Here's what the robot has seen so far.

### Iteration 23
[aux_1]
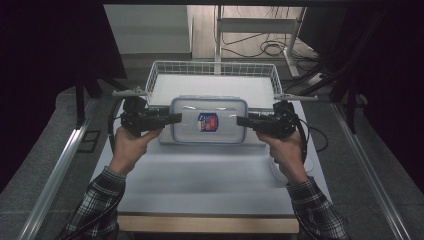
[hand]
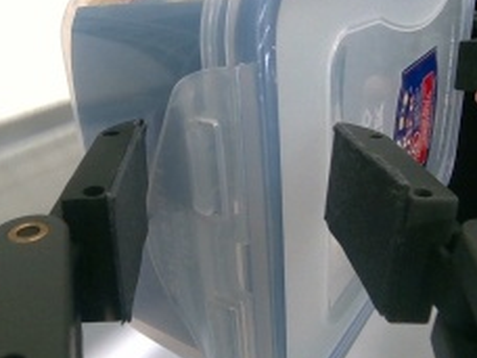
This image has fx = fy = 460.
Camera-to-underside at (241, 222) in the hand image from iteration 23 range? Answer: 4.5 inches

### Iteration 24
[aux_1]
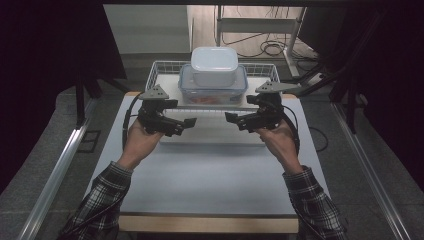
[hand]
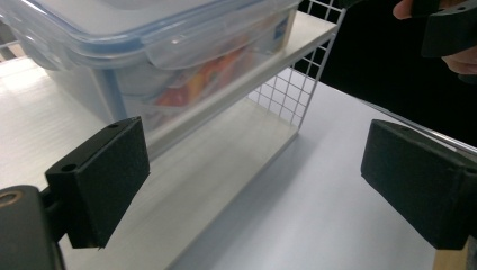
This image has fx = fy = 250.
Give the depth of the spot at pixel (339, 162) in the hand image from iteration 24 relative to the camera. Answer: 16.2 inches
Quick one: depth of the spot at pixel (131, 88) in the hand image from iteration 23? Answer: 5.3 inches
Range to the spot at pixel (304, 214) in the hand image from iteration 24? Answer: 13.5 inches
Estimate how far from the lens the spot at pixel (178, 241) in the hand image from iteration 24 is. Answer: 11.4 inches
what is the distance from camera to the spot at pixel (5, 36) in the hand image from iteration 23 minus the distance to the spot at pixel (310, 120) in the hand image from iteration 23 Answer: 13.1 inches
